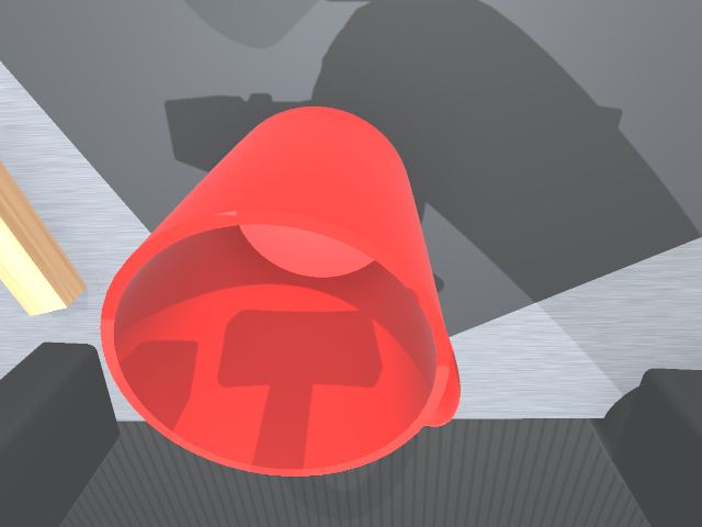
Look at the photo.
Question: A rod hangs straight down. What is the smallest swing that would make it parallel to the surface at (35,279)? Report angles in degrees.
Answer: 90

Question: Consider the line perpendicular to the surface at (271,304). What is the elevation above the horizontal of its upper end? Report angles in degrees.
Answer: 1

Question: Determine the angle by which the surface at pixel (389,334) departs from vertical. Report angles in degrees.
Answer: 0

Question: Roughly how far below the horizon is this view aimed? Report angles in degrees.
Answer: 60

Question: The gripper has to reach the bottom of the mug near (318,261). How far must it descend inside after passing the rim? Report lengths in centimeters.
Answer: 10.6

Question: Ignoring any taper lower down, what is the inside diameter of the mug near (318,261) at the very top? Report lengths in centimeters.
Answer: 8.1

